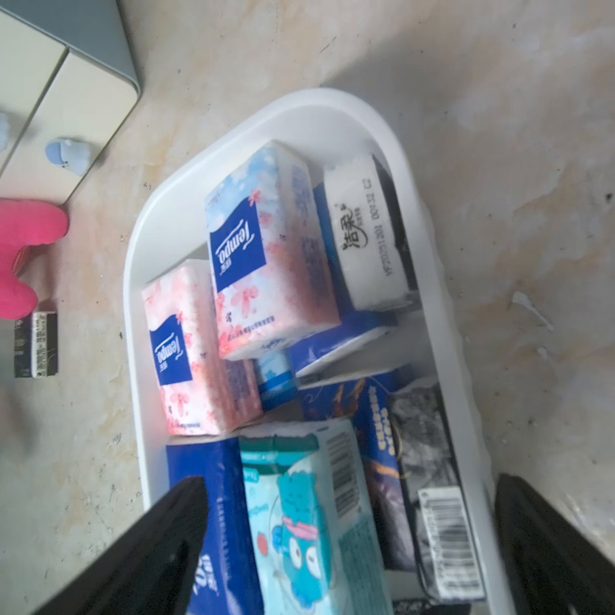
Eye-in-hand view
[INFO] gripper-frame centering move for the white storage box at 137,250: left: 107 mm, then up: 29 mm
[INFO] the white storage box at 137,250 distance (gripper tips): 157 mm
